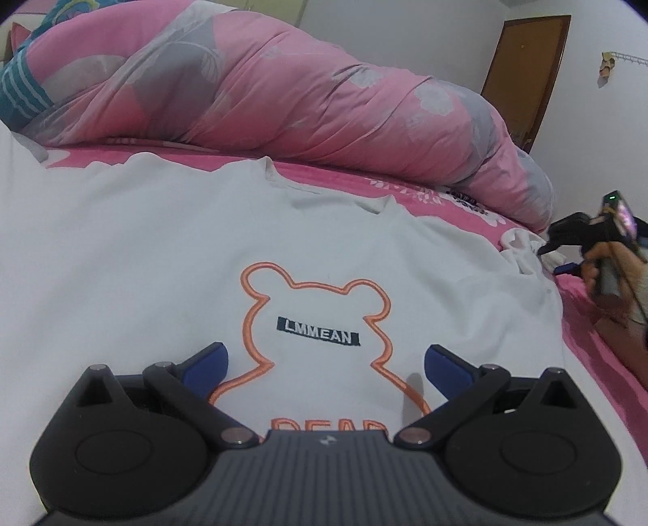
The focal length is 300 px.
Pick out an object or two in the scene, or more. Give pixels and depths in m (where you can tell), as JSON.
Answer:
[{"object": "orange bear", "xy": [318, 331], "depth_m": 0.174}, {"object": "bed", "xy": [599, 356]}, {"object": "big pink quilt", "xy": [283, 89], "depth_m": 0.366}]

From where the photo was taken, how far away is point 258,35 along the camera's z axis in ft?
1.139

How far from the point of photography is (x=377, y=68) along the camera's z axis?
1.573 ft

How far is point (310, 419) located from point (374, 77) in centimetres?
54.3

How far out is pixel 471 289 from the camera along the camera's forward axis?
0.255 m

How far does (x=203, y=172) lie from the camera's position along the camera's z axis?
11.86 inches

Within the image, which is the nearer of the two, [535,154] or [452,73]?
[535,154]

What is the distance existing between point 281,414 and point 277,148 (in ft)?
1.367

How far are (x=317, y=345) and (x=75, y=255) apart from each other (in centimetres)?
17.1

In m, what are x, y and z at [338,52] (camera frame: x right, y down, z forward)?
(0.023, -0.405, 0.436)

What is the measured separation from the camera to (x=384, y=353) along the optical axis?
0.170m

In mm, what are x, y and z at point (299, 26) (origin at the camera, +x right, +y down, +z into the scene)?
(-200, -1898, 1704)

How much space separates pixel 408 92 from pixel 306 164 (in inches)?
9.44

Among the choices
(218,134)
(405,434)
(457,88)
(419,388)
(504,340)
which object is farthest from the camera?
(457,88)

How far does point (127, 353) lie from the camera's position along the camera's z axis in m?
0.118

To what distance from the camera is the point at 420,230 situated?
0.340m

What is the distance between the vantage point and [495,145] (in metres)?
0.611

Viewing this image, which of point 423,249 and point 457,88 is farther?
point 457,88
